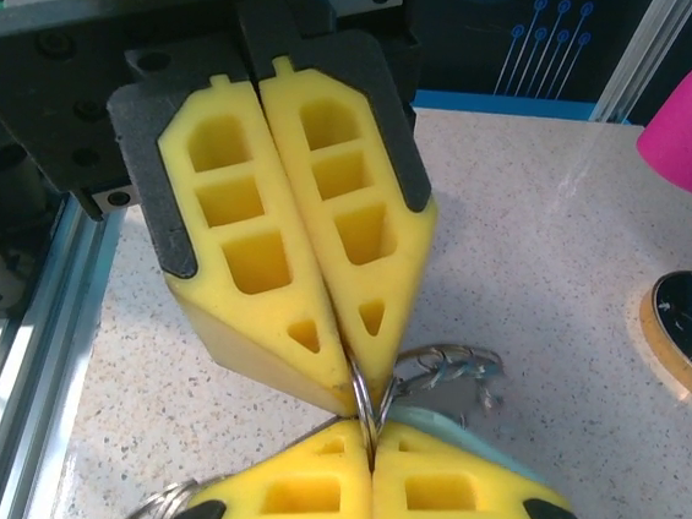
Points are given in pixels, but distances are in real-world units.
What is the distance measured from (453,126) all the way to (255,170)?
588mm

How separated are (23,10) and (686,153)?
0.365m

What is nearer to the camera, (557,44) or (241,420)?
(241,420)

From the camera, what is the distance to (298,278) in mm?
84

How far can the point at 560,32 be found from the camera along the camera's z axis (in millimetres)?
683

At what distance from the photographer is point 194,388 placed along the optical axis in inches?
12.67

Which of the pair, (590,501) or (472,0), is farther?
(472,0)

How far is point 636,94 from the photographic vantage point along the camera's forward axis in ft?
2.405

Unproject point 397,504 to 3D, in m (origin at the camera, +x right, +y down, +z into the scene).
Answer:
(0.007, 0.032, 0.062)

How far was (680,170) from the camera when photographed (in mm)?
320

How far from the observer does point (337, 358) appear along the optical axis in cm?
8.2

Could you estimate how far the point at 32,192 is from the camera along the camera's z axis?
0.368 m

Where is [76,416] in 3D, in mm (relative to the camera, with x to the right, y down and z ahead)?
(-166, 97, 299)

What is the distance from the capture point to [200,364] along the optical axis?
33.5 centimetres

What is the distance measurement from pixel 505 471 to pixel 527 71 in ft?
2.519

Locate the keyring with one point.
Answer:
(363, 395)

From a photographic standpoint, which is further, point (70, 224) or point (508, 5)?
point (508, 5)
